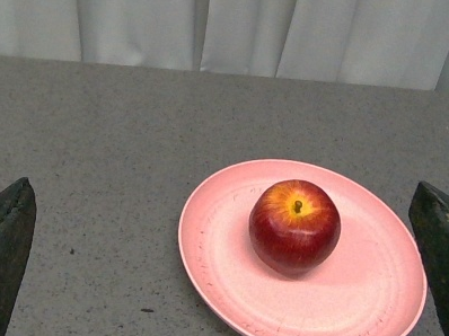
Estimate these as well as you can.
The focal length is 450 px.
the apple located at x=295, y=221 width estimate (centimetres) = 8.2
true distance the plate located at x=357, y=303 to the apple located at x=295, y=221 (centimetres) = 9.3
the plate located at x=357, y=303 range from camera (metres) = 0.390
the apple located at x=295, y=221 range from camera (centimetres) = 38.3
